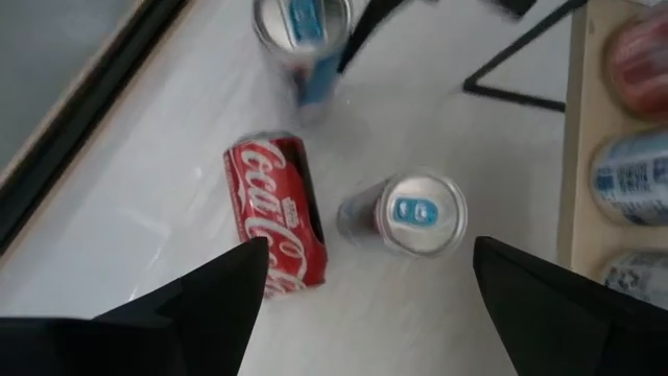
Side of the red cola can seen at (273, 213) with respect to the end effector: left or right? Tell me briefly. The red cola can seen at (273, 213)? left.
What's the remaining forward stroke to the red cola can seen at (273, 213) (centimetres)? Roughly is fine. Tell me briefly. Approx. 12 cm.
Would moving the gripper 10 cm in its pointing direction leave it still before the slim upright can seen at (414, 213)? No
